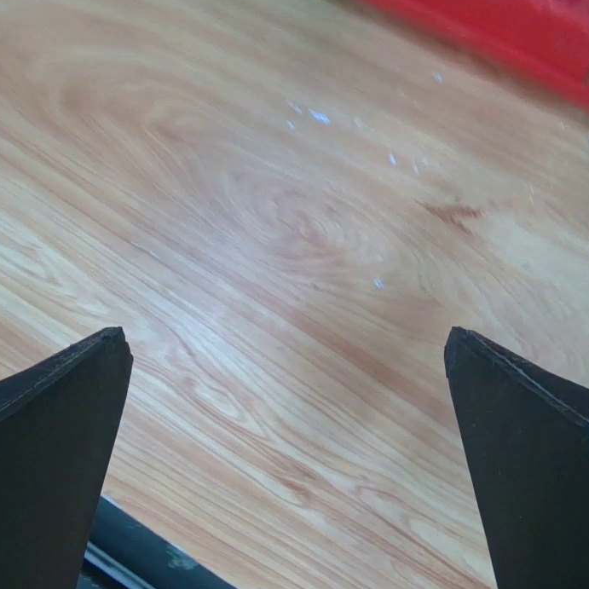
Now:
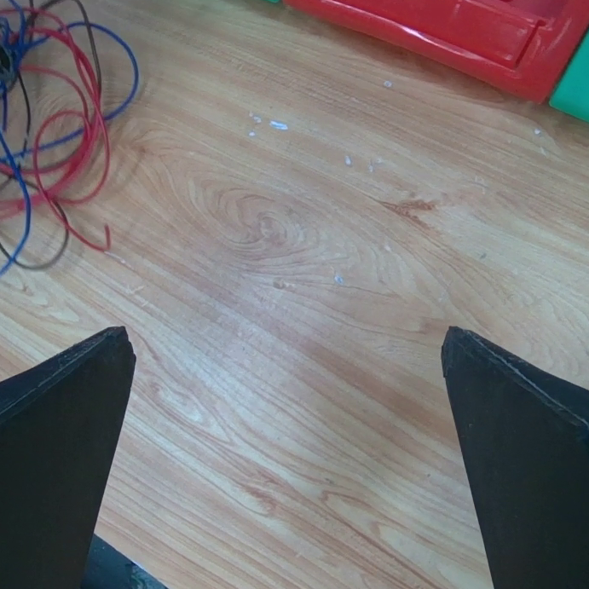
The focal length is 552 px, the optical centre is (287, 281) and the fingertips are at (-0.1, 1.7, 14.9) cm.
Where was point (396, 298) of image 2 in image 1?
[437, 304]
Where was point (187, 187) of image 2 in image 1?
[221, 180]
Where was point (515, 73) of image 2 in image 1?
[583, 87]
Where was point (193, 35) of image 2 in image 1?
[225, 7]
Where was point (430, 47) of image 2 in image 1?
[492, 48]
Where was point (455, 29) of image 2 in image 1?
[523, 35]
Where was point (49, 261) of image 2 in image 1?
[78, 252]
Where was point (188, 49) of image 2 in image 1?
[220, 23]
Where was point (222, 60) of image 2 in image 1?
[259, 39]
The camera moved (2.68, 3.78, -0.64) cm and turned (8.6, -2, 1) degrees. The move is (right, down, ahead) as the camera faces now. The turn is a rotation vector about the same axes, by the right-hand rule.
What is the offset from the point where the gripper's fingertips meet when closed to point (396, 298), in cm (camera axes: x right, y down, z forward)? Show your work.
Same point in image 1: (437, 304)
Lens distortion: small
Without the rotation = (437, 304) rotated by (-8.6, 2, -1) degrees = (462, 386)
Shift in y = 386 − 298 = 88 px
Pixels from centre = 386 − 281 = 105 px
Depth = (focal length × move down − pixels from centre × move ahead) ÷ shift = (552 × 3.78 − 105 × (-0.64)) ÷ 88 = (2086.56 − (-67.2)) ÷ 88 = 2153.76 ÷ 88 = 24.5 cm
Right of the camera = (x − centre x) × depth ÷ focal length = (396 − 287) × 24.5 ÷ 552 = 4.8 cm
Down from the camera = (y − centre y) × depth ÷ focal length = (298 − 281) × 24.5 ÷ 552 = 0.8 cm
From the fingertips = (right, down, depth) − fingertips = (4.8, 0.8, 24.5) − (-0.1, 1.7, 14.9) = (4.9, -0.9, 9.6) cm
Between the fingers? no
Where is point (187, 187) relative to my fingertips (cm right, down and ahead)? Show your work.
Same point in image 1: (221, 180)
Lens distortion: small
Without the rotation = (221, 180) rotated by (-8.6, 2, -1) degrees = (240, 265)
Shift in y = 265 − 187 = 78 px
Pixels from centre = 265 − 281 = -16 px
Depth = (focal length × move down − pixels from centre × move ahead) ÷ shift = (552 × 3.78 − (-16) × (-0.64)) ÷ 78 = (2086.56 − 10.24) ÷ 78 = 2076.32 ÷ 78 = 26.6 cm
Right of the camera = (x − centre x) × depth ÷ focal length = (187 − 287) × 26.6 ÷ 552 = -4.8 cm
Down from the camera = (y − centre y) × depth ÷ focal length = (187 − 281) × 26.6 ÷ 552 = -4.5 cm
From the fingertips = (right, down, depth) − fingertips = (-4.8, -4.5, 26.6) − (-0.1, 1.7, 14.9) = (-4.7, -6.2, 11.7) cm
Between the fingers? no
